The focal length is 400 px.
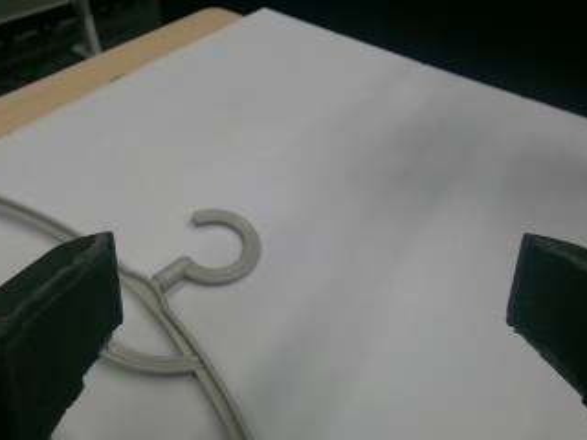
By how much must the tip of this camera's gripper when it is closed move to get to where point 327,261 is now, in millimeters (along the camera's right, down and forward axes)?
(19, 23, 181)

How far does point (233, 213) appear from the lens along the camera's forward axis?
310 mm

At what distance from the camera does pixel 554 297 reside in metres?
0.079

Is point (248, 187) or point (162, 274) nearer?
point (162, 274)

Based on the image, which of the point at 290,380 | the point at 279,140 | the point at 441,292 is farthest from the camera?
the point at 279,140

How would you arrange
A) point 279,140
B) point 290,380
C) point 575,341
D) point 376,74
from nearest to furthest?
1. point 575,341
2. point 290,380
3. point 279,140
4. point 376,74

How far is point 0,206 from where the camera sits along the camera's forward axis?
0.974ft

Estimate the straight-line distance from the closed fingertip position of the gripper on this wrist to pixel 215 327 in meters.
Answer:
0.161

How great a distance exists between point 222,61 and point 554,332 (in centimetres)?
47.2

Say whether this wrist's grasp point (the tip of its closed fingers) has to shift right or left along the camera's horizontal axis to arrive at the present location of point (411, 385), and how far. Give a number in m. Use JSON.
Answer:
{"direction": "right", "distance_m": 0.065}

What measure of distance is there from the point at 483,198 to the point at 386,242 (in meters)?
0.111

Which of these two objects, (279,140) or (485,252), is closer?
(485,252)

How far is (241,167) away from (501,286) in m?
0.228

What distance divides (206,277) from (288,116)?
0.700ft

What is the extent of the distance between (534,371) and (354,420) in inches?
4.81

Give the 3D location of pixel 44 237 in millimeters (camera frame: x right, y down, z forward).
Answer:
(-184, 13, 286)

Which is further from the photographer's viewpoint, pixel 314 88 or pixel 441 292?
pixel 314 88

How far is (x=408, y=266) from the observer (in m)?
0.299

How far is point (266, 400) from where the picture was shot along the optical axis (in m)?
0.226

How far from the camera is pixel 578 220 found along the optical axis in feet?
1.146

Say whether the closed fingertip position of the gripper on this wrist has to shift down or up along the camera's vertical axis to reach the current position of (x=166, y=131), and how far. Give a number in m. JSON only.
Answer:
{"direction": "up", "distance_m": 0.093}

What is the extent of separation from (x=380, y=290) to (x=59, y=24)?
2.374 metres

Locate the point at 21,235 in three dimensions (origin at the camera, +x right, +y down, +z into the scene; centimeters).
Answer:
(-20.1, 1.2, 28.5)

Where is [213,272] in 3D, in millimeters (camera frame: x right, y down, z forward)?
(-55, 36, 273)

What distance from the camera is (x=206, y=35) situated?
0.516 m

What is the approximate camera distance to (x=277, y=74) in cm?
46.7

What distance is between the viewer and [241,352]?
9.56 inches
